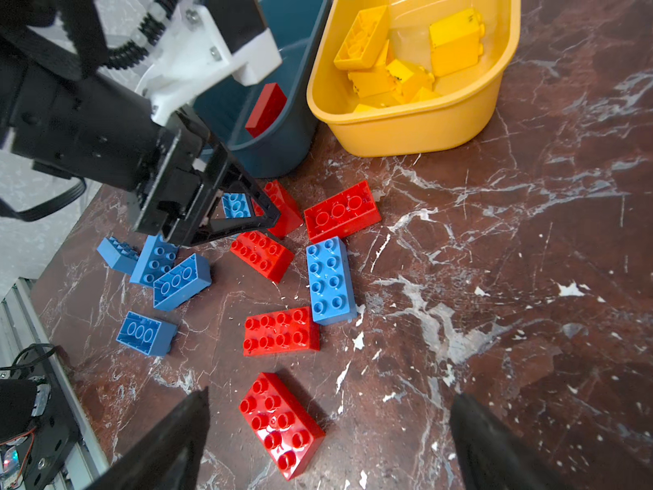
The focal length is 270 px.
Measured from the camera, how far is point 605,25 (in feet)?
0.752

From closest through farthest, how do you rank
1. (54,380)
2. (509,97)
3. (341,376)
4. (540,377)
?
(540,377) < (341,376) < (509,97) < (54,380)

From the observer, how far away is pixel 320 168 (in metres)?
0.305

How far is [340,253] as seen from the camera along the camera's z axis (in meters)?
0.231

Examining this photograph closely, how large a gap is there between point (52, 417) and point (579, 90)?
61.5 centimetres

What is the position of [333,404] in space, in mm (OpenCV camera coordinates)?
(5, 112, 207)

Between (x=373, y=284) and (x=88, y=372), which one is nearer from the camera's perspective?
(x=373, y=284)

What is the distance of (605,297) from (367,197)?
0.547 ft

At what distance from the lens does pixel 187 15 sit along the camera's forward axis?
0.495 feet

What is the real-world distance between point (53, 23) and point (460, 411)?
8.68 inches

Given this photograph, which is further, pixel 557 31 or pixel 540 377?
pixel 557 31

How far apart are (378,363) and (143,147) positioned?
205 mm

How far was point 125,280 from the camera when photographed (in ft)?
1.250

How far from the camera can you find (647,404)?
0.143 meters

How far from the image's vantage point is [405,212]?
242 millimetres

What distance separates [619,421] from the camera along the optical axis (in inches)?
5.70

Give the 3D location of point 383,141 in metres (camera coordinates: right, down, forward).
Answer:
(0.050, -0.084, 0.241)
